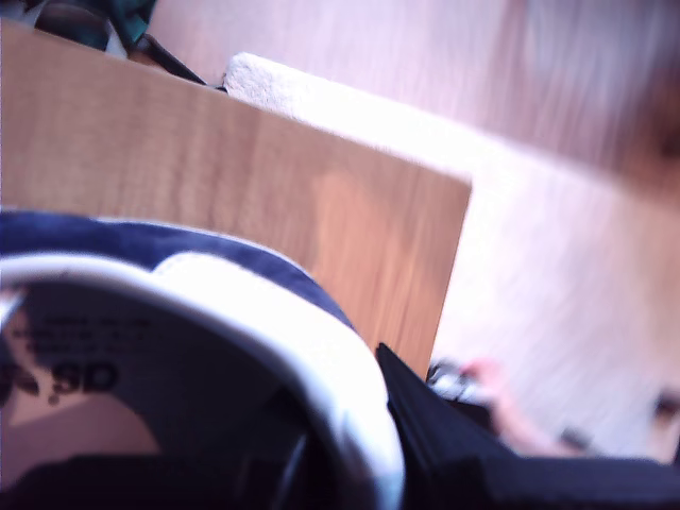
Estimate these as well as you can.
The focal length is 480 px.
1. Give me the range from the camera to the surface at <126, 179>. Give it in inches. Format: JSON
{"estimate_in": 6.2}
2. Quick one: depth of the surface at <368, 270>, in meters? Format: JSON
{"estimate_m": 0.191}
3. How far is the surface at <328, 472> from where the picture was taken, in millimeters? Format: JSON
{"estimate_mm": 86}
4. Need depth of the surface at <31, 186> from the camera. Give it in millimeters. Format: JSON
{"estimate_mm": 149}
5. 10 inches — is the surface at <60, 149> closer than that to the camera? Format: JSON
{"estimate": true}
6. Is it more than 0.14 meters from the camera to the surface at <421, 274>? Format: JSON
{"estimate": true}
